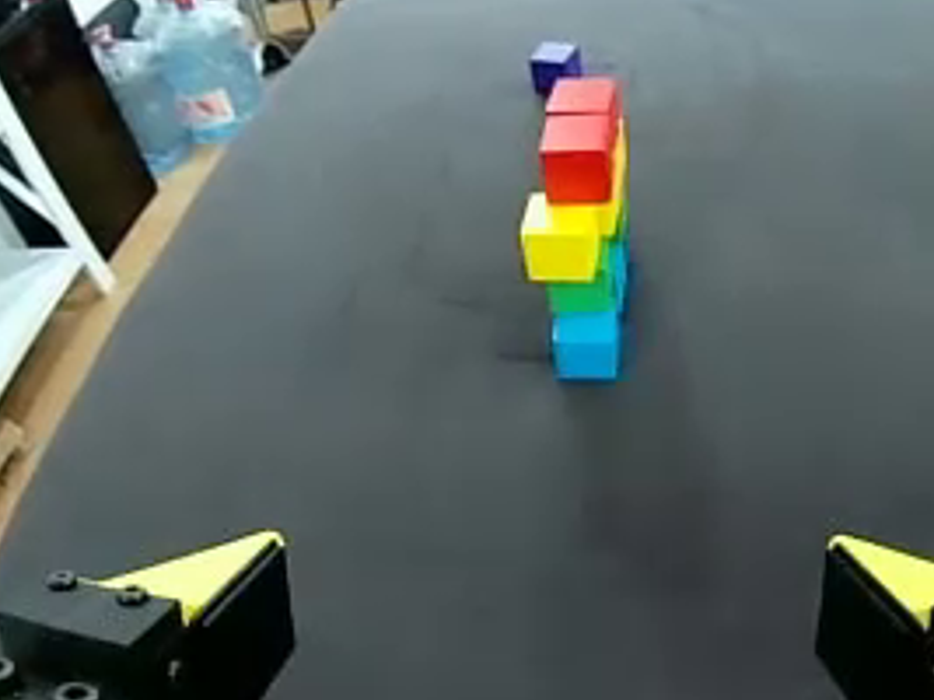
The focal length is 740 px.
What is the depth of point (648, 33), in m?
0.64
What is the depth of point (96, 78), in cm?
167.7
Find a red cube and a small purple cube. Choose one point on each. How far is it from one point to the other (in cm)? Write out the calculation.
Red cube: at (582, 138), depth ≈ 32.9 cm
Small purple cube: at (554, 61), depth ≈ 55.8 cm
Gap in the image plane ≈ 10.7 cm
Depth gap = 55.8 - 32.9 = 22.9 cm
Straight-line distance = sqrt(gap in the image plane^2 + depth gap^2) = sqrt(10.7^2 + 22.9^2) = 25.3 cm
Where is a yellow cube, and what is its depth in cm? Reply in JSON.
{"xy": [561, 243], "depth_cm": 33.0}
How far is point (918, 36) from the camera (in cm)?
58.9
